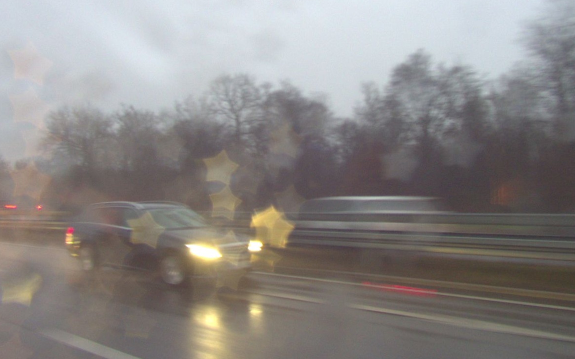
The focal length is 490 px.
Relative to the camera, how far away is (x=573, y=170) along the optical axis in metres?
29.2

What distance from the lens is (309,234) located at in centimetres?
1140

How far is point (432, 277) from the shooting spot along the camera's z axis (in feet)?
29.7

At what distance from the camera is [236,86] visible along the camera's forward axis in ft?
7.99

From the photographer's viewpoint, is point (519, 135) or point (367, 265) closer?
point (367, 265)

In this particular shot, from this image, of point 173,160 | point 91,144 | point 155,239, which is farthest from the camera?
point 91,144

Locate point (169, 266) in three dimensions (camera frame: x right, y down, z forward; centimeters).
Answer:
(-243, 173, 983)

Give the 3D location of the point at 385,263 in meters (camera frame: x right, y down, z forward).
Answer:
(1.96, 1.66, 10.00)

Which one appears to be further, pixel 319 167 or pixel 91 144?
pixel 91 144

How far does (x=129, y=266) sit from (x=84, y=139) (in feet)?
207

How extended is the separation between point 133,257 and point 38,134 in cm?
6510

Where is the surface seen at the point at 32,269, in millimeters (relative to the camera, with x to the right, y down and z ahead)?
(-6135, 2114, 11321)

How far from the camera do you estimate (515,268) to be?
369 inches

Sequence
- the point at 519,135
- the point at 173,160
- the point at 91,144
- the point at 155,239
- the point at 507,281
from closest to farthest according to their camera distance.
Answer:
the point at 507,281 → the point at 155,239 → the point at 519,135 → the point at 173,160 → the point at 91,144

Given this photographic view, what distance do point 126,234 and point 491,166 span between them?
1099 inches

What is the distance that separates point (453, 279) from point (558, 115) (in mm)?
25923

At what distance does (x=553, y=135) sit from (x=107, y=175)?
5382cm

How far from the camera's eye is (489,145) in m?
30.7

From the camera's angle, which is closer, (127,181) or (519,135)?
(519,135)

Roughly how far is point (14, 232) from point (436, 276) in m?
19.3

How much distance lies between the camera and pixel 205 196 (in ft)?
178

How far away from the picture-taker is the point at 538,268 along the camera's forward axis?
913 centimetres

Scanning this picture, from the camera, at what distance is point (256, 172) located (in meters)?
50.1
